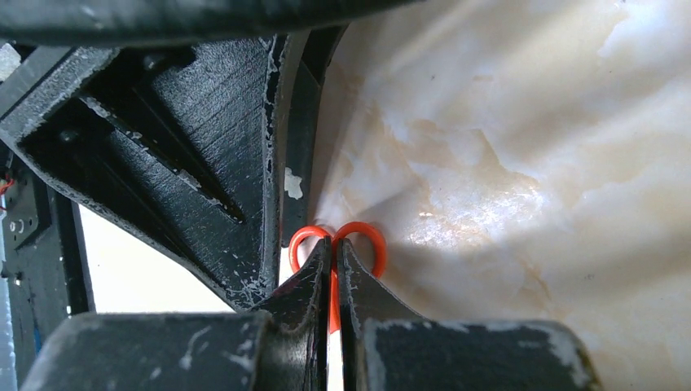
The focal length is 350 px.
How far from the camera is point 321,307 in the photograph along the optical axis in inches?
3.14

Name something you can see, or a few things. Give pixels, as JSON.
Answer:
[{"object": "scissors", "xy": [334, 269]}]

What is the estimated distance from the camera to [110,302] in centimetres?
26.1

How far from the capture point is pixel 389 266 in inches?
5.54

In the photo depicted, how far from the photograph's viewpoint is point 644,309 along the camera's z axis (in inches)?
3.88

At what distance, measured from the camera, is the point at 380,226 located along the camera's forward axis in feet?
0.471

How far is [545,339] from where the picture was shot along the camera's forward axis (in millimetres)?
33

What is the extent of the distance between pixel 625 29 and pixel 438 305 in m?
0.105

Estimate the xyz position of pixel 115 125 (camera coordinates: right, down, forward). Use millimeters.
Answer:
(-55, -17, 83)

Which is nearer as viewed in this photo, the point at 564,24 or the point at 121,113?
the point at 121,113

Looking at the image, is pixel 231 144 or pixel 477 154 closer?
pixel 231 144

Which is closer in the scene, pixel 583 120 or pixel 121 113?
pixel 121 113

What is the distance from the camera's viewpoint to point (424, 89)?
0.135 meters

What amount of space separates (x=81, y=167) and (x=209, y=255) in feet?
0.133

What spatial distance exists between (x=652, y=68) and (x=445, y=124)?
0.060 metres

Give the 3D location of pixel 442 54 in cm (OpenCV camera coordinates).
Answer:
(3.6, -5.4, 13.2)

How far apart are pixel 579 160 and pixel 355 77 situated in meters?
0.090

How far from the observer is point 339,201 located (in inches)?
6.09
